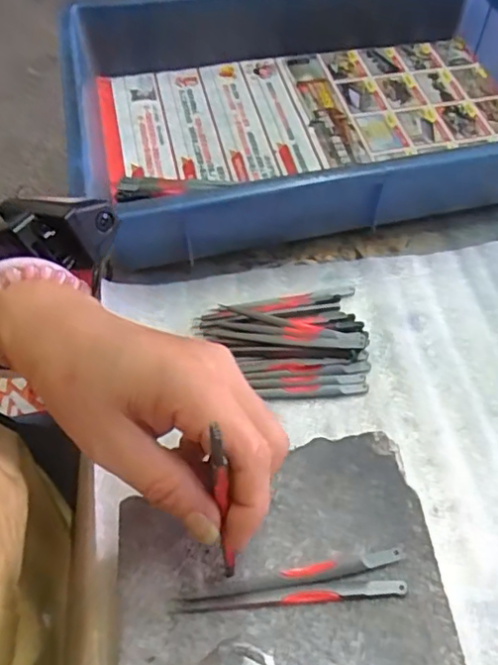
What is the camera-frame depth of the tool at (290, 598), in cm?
27.5
